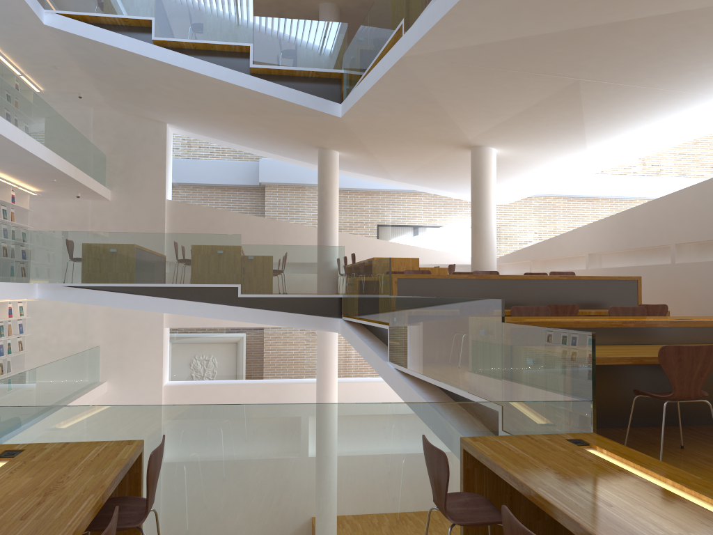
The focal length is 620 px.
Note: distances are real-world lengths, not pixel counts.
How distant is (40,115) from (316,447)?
8295 mm

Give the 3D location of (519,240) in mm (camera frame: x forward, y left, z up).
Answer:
(13497, -3554, 586)

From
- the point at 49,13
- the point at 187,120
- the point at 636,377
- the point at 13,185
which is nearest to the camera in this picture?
the point at 636,377

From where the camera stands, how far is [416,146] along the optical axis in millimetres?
11060

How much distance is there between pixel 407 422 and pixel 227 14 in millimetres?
8235

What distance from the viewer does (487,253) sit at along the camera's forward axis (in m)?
10.4

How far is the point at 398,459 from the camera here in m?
3.29

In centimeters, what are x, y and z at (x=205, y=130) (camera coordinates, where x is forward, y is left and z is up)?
(1342, 328, 297)

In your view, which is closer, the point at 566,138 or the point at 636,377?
the point at 636,377

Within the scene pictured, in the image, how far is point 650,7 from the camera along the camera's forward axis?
518 centimetres

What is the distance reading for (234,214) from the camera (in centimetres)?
1390

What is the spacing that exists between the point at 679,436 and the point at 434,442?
2.07 m

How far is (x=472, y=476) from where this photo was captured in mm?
3204

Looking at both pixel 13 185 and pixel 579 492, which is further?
pixel 13 185

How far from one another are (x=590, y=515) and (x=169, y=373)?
12.8m

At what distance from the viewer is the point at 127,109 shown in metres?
13.1

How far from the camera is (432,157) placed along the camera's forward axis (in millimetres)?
11688

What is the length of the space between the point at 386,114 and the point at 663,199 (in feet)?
13.4

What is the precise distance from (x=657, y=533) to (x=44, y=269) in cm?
901

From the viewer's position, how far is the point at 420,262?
14538 millimetres

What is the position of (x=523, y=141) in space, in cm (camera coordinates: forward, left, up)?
(980, -266, 201)

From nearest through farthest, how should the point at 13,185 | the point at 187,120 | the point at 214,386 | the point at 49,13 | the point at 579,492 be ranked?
the point at 579,492 < the point at 49,13 < the point at 13,185 < the point at 187,120 < the point at 214,386

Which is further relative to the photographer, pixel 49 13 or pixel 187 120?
pixel 187 120
